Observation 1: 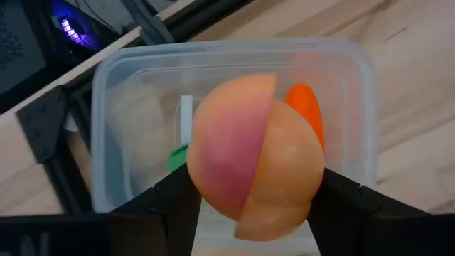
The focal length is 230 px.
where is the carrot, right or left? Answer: Right
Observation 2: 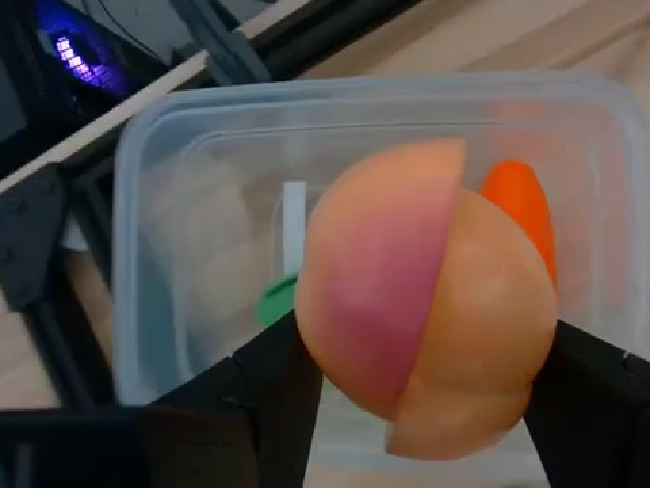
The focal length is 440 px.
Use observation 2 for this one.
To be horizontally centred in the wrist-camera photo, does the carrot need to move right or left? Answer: Left
